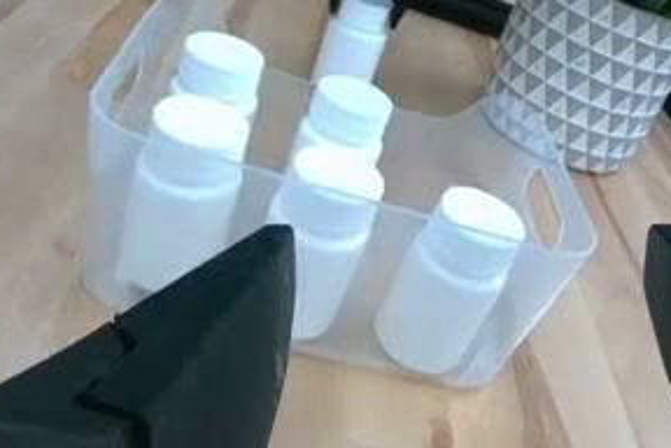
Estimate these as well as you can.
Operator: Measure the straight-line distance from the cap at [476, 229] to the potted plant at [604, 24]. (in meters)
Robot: 0.270 meters.
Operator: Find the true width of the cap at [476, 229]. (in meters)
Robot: 0.035 meters.
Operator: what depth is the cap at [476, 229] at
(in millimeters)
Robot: 278 millimeters.
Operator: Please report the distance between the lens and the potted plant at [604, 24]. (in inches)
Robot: 19.8 inches.
